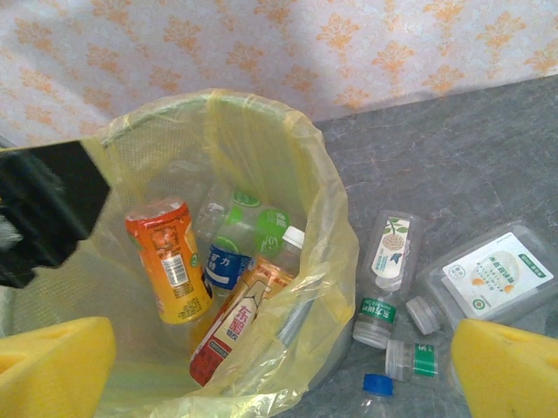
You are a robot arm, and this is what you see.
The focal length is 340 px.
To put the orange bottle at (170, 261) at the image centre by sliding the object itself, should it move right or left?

right

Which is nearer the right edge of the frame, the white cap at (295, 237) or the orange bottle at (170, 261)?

the white cap

